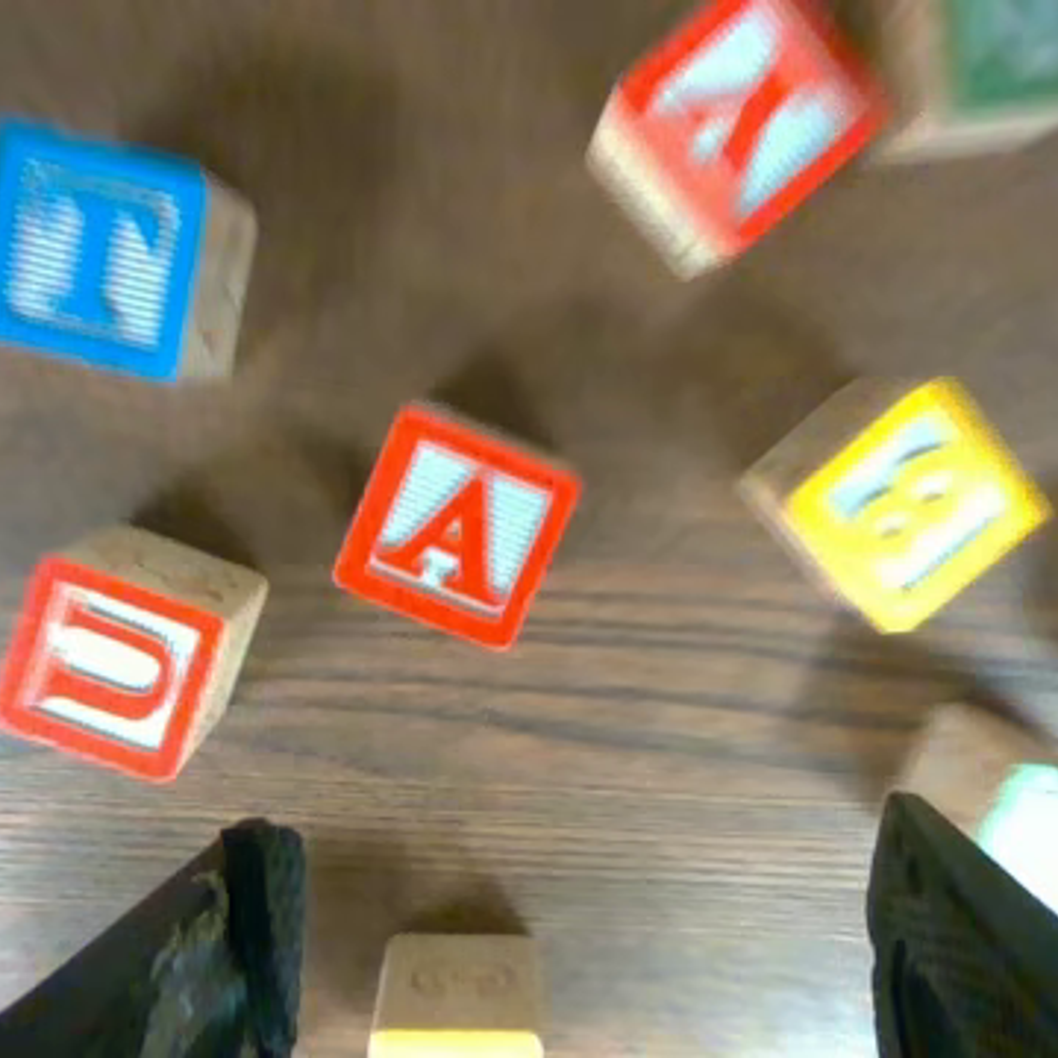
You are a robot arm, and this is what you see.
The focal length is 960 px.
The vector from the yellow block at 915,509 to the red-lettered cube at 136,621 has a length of 12 cm.
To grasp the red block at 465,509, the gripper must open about 3 cm.
